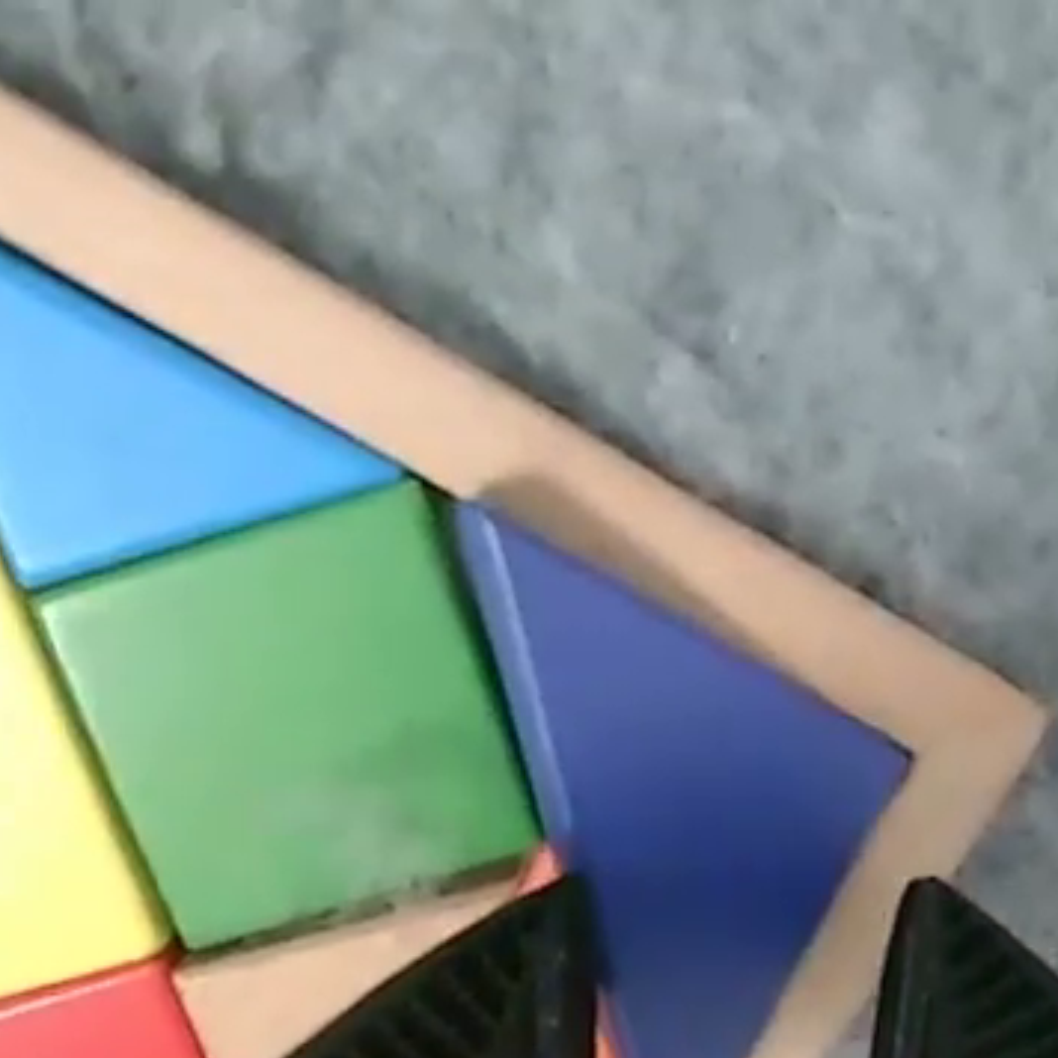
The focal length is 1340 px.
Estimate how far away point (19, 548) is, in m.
0.114
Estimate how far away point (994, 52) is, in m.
0.116
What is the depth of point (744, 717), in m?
0.122
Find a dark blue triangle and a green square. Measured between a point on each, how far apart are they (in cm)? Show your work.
Dark blue triangle: at (711, 797), depth ~ 12.4 cm
Green square: at (280, 682), depth ~ 11.9 cm
Offset across the image ~ 4.0 cm
Depth offset = 12.4 - 11.9 = 0.5 cm
Straight-line distance = sqrt(offset across the image**2 + depth offset**2) = sqrt(4.0**2 + 0.5**2) = 4.0 cm
